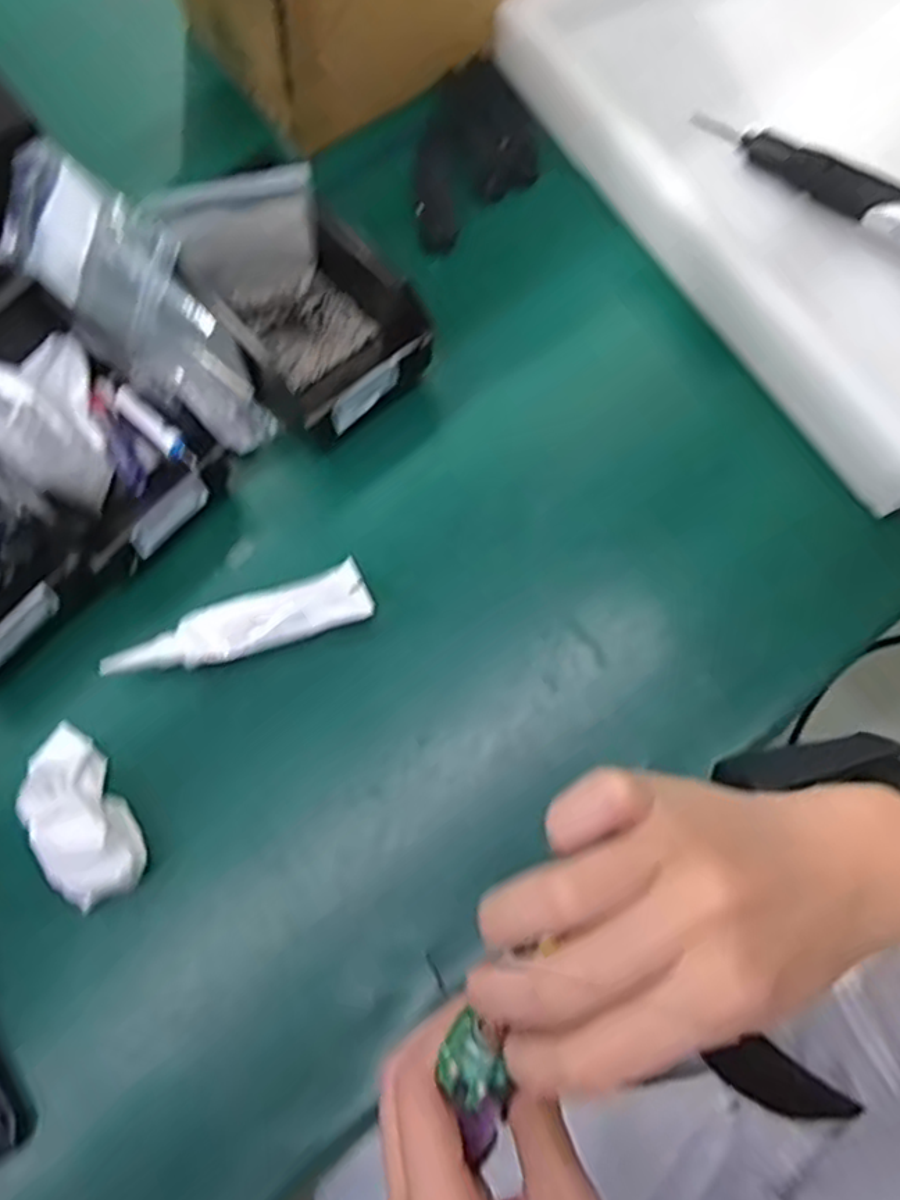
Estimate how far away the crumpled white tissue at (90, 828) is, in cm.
44.7
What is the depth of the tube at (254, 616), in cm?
49.9
